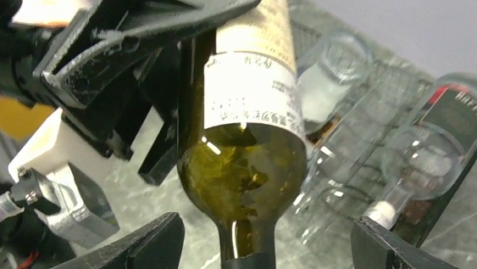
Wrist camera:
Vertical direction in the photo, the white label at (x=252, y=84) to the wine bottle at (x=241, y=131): down.
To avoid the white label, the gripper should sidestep right.
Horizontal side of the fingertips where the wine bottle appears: left
